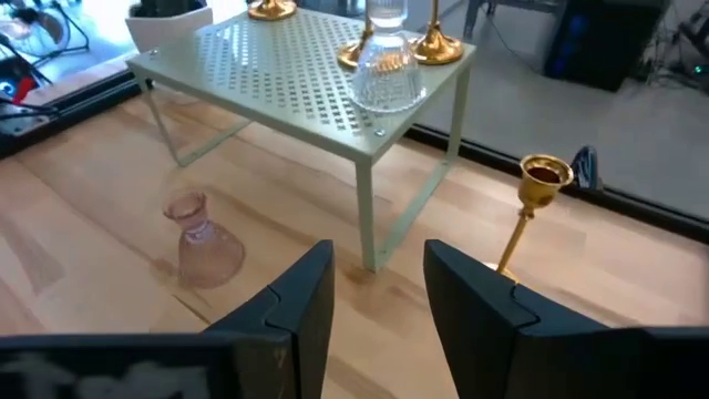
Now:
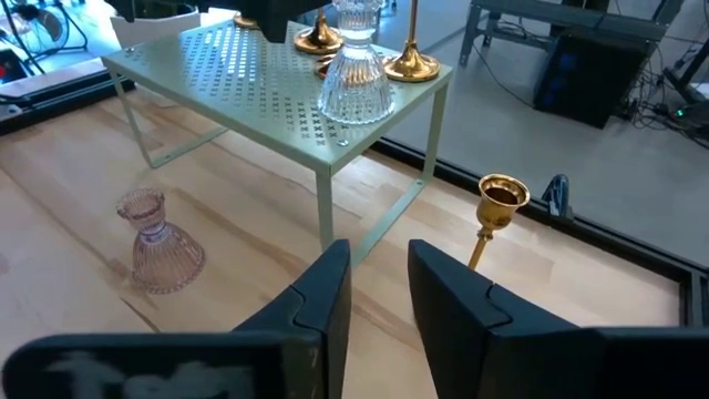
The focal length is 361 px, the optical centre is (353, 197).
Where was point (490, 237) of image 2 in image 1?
[531, 216]
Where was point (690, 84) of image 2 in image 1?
[707, 38]
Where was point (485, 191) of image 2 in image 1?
[528, 171]
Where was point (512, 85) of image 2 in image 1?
[520, 54]
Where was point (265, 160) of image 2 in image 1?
[290, 151]
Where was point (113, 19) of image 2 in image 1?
[128, 21]
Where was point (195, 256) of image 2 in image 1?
[236, 251]
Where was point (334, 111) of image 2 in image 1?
[367, 100]
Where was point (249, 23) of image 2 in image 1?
[263, 15]
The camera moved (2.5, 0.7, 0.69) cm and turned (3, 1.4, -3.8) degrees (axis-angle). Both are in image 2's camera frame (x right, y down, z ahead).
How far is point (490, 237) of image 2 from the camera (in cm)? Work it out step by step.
Same point in image 1: (531, 216)
Lens distortion: small
With the camera's turn undone = (531, 216) rotated by (-3, -1.4, 3.8) degrees = (519, 246)
Disparity in x = 519 - 490 = 29 px
Pixels from centre = 519 - 353 = 166 px
Depth = (focal length * move right - pixels from centre * move ahead) / disparity = (361 * 2.5 - 166 * 0.69) / 29 = (902.5 - 114.54) / 29 = 787.96 / 29 = 27.2 cm
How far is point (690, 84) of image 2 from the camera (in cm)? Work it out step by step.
Same point in image 1: (707, 38)
Lens distortion: small
With the camera's turn undone = (707, 38) rotated by (-3, -1.4, 3.8) degrees = (692, 86)
Disparity in x = 692 - 690 = 2 px, too small to triangulate
Depth ≈ 241.6 cm
